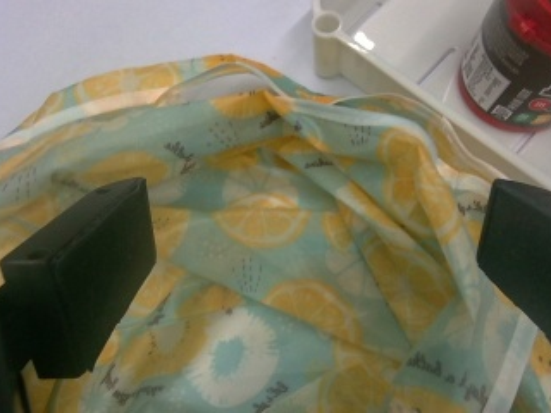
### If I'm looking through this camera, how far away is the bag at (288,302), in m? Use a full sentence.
Looking through the camera, the bag at (288,302) is about 0.179 m away.

